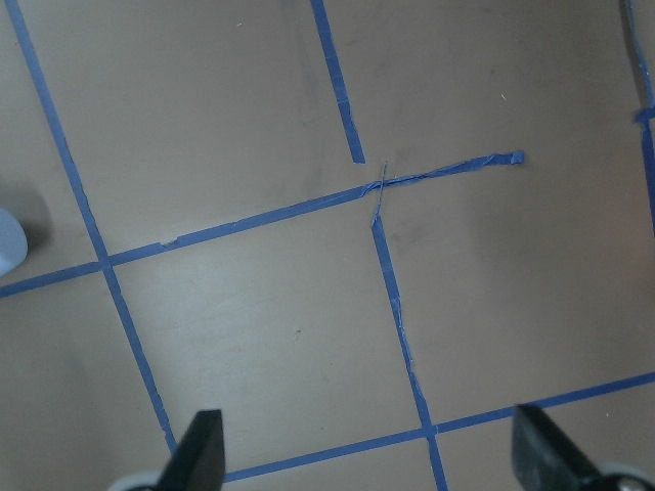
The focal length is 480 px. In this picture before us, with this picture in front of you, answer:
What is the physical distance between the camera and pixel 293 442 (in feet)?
1.505

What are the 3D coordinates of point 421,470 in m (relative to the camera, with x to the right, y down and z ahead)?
(0.090, 0.217, 0.461)

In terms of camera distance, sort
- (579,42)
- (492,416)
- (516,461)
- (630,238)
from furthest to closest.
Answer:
(492,416) → (630,238) → (579,42) → (516,461)

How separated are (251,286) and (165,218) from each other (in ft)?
0.320

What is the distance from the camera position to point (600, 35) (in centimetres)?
38.5

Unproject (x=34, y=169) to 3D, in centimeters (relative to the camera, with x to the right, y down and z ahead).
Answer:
(-26.0, -6.9, 41.8)

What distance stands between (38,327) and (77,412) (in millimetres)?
91

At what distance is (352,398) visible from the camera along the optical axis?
17.67 inches

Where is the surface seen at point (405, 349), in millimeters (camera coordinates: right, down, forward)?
(71, 94, 439)

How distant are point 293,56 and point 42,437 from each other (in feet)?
1.426

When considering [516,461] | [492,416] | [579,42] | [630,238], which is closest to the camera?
[516,461]

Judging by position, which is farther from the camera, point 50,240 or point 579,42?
point 50,240

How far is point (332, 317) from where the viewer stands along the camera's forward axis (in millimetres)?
435

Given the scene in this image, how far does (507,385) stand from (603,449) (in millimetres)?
117

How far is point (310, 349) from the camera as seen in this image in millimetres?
441

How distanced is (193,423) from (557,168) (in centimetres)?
37.6

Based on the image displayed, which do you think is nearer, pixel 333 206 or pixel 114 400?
pixel 333 206

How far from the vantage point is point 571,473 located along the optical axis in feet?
0.361

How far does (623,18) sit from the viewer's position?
38.3cm

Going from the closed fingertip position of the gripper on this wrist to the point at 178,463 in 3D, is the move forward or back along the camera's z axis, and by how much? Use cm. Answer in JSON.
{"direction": "back", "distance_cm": 4.6}

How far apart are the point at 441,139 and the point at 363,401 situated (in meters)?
0.250

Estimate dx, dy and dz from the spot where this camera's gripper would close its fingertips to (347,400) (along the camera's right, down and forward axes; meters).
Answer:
(0.005, 0.087, 0.289)

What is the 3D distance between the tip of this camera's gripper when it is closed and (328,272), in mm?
269

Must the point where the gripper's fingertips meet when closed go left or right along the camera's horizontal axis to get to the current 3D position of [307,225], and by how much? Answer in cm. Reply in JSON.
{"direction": "left", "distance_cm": 3.1}

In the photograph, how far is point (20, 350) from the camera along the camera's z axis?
1.476ft

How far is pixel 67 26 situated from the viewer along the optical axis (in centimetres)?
39.5

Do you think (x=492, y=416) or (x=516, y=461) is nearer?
(x=516, y=461)
